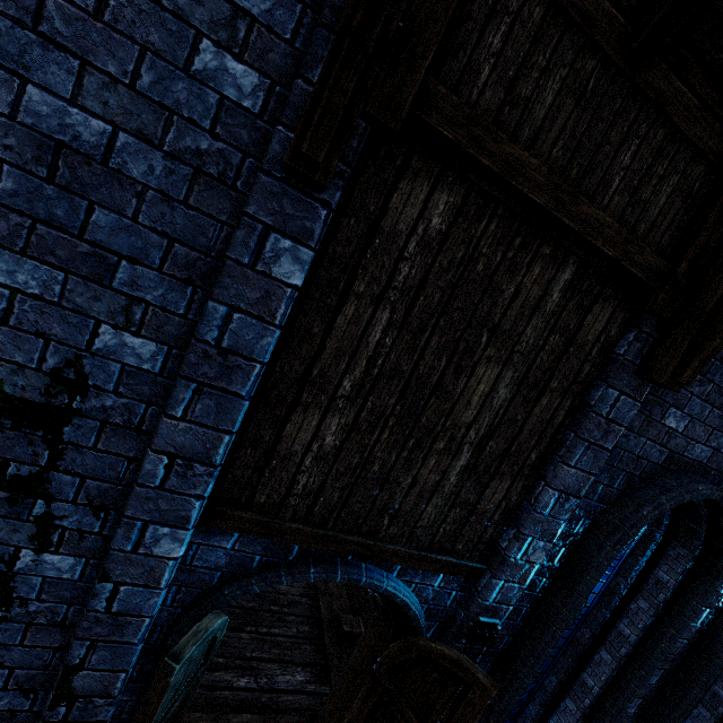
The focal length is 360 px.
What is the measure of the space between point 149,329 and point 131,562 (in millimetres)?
1517

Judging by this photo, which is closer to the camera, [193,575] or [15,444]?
[15,444]

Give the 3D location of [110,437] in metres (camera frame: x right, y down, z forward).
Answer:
(-1.48, 0.45, 2.12)

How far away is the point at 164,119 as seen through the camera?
1.77m

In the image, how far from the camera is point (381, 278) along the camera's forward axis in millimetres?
2334

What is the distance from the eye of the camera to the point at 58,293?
1.86m

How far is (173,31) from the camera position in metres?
1.68

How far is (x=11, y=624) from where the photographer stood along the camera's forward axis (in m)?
2.30

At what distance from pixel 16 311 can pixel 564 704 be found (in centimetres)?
673

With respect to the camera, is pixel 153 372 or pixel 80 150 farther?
pixel 153 372

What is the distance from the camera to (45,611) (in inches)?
91.7

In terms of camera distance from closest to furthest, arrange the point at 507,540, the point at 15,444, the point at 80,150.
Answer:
the point at 80,150 < the point at 15,444 < the point at 507,540

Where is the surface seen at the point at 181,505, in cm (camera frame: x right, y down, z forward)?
(-114, 91, 228)

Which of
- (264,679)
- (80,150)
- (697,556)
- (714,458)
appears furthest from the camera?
(264,679)

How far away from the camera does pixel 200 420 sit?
7.09ft

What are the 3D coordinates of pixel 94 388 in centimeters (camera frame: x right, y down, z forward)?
(-150, 15, 203)

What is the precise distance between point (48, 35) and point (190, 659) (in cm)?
343

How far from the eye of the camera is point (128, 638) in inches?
96.9

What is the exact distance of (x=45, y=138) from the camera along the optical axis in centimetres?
168

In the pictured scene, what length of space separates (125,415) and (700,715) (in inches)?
349

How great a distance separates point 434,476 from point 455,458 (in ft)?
0.74

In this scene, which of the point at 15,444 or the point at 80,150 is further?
the point at 15,444

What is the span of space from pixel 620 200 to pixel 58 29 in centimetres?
326
